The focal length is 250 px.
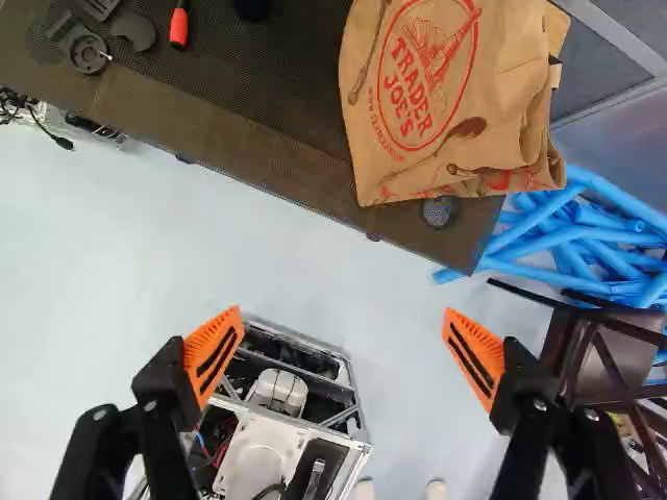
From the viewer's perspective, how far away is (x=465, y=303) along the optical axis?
1265mm

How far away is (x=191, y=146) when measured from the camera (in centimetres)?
46.9

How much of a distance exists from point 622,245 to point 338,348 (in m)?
1.480

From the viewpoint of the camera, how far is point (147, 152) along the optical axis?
1051 millimetres

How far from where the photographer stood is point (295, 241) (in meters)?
1.153

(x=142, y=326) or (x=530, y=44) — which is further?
(x=142, y=326)

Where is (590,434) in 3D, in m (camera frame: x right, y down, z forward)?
(0.093, 0.066, 0.091)

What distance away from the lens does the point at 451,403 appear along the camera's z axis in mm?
1333

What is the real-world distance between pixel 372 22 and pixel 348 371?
112.7cm

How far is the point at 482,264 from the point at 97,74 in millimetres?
1286

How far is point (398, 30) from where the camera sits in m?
0.337

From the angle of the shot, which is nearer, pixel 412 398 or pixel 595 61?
pixel 595 61

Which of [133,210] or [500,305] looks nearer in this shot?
[133,210]

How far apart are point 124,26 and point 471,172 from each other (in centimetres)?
64.4

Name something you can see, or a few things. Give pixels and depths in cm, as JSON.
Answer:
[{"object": "bag", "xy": [417, 99], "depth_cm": 34.9}]

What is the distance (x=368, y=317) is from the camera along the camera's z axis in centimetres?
122.9

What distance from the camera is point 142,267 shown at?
1.106m

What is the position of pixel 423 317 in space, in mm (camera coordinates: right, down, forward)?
(400, 286, 1254)
